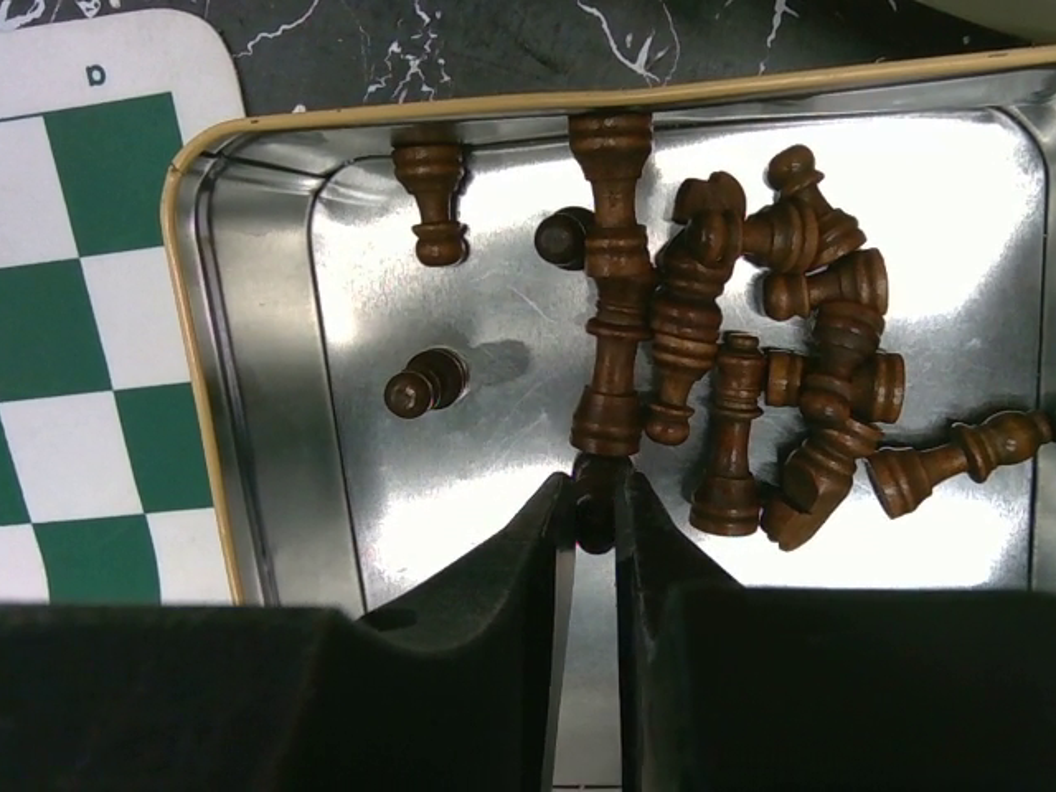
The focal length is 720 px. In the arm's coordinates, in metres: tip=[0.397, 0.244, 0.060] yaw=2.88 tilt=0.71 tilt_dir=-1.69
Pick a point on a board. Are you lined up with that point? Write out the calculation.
Board: at (71, 515)
Spot straight below the gripper: (604, 465)
Offset right in the image ~ -0.162 m
Offset up in the image ~ -0.026 m
Image right, in the arm's axes = (cos(yaw), sin(yaw)) = (cos(2.88), sin(2.88)) = (-0.966, 0.259)
Image up, in the arm's axes = (-sin(yaw), cos(yaw)) = (-0.259, -0.966)
Move = offset right * image right + offset up * image up = -0.162 * (-0.966, 0.259) + (-0.026) * (-0.259, -0.966) = (0.163, -0.017) m
Goal = tip + move = (0.397, 0.244) + (0.163, -0.017) = (0.560, 0.227) m
Distance to move = sqrt(0.163**2 + (-0.017)**2) = 0.164 m
Lined up (within 0.02 m)? 0.164 >= 0.02, so no
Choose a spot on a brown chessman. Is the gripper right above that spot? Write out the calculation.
Brown chessman: at (995, 444)
Spot straight below the gripper: (604, 465)
Offset right in the image ~ 0.091 m
Offset up in the image ~ 0.005 m
Image right, in the arm's axes = (cos(yaw), sin(yaw)) = (cos(2.88), sin(2.88)) = (-0.966, 0.259)
Image up, in the arm's axes = (-sin(yaw), cos(yaw)) = (-0.259, -0.966)
Move = offset right * image right + offset up * image up = 0.091 * (-0.966, 0.259) + 0.005 * (-0.259, -0.966) = (-0.089, 0.019) m
Goal = tip + move = (0.397, 0.244) + (-0.089, 0.019) = (0.308, 0.263) m
Distance to move = sqrt((-0.089)**2 + 0.019**2) = 0.091 m
Lined up (within 0.02 m)? 0.091 >= 0.02, so no
